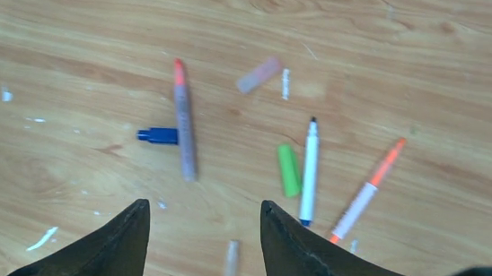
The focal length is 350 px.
### If the camera were pointing due south, would the pale cap seen at <231, 260> be west or east of the blue cap seen at <157, 135>?
West

### Should a gripper that must stay clear of the pale cap seen at <231, 260> avoid moving left from the blue cap seen at <157, 135>, as seen by the camera?
No

